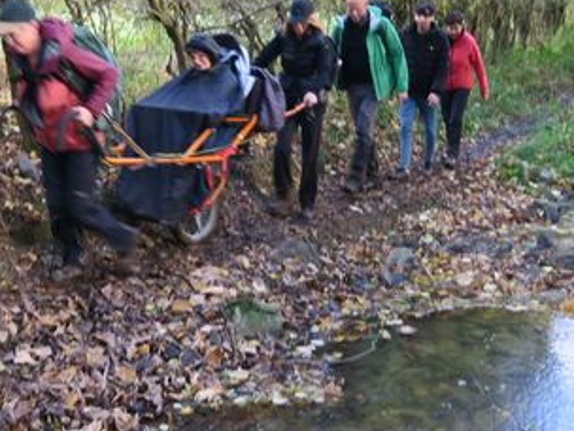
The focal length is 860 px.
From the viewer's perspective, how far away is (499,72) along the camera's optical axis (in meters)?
21.3

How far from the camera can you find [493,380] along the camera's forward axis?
6.02m

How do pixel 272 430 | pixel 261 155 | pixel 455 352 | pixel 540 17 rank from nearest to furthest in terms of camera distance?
pixel 272 430
pixel 455 352
pixel 261 155
pixel 540 17

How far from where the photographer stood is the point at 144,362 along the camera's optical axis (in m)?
5.83

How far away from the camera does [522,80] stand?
2220 centimetres

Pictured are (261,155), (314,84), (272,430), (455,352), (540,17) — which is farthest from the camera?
(540,17)

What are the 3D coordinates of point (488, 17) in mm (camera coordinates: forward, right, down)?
(23507, 5505, -5412)

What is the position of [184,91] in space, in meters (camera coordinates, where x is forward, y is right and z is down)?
(7.55, -0.91, -1.09)

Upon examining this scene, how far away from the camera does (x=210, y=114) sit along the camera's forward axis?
734cm

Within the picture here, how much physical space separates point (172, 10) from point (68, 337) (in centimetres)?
529

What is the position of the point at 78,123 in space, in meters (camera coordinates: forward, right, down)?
(6.20, -1.52, -0.67)

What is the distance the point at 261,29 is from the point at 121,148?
21.3 feet

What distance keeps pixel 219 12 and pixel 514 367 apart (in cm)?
698

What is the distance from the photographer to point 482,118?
16785 mm

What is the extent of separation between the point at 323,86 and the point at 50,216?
3358 mm

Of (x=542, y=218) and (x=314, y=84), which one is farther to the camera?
(x=542, y=218)

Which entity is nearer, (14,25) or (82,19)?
(14,25)

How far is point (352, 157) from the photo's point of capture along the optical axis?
11.7 m

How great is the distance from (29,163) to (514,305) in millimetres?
4549

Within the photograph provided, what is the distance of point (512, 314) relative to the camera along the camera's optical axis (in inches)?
289

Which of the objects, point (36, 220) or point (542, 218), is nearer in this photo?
point (36, 220)

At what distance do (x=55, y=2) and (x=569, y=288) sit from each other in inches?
241

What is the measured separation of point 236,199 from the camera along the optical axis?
936cm
